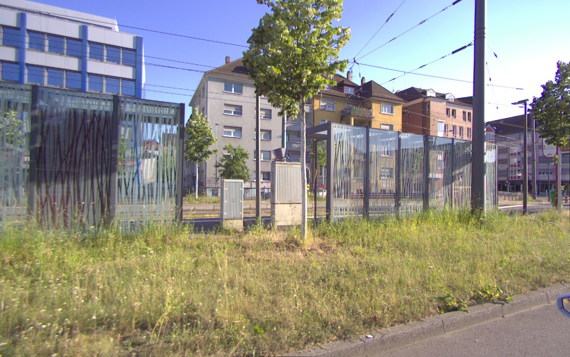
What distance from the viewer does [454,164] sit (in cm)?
1003

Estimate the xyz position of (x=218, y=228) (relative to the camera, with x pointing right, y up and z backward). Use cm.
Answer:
(-160, -106, -677)

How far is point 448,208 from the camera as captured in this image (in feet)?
30.6

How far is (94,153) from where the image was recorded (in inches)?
217

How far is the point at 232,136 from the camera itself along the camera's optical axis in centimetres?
3818

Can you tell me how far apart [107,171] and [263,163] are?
34.4 m

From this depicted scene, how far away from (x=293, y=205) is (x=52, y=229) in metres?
4.71

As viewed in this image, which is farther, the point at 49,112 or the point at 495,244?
the point at 495,244

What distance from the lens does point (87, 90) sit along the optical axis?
536 cm

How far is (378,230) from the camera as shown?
6.81 metres

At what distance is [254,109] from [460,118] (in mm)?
61388

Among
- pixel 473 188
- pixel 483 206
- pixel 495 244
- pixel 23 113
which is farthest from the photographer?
pixel 483 206

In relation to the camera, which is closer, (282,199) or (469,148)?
(282,199)

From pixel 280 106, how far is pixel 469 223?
6.22m

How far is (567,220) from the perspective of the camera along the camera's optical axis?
9.52 metres

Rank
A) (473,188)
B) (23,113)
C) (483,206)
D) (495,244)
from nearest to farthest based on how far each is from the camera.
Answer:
(23,113), (495,244), (473,188), (483,206)

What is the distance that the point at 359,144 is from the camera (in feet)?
26.6

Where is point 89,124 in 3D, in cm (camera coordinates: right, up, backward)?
(-369, 101, -546)

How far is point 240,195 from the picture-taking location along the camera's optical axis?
6.73 m

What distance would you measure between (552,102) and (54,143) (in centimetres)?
1399

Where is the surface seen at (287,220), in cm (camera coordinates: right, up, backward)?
(1, -95, -724)

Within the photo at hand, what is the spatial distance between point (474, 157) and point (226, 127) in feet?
108

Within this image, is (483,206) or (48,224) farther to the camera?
(483,206)
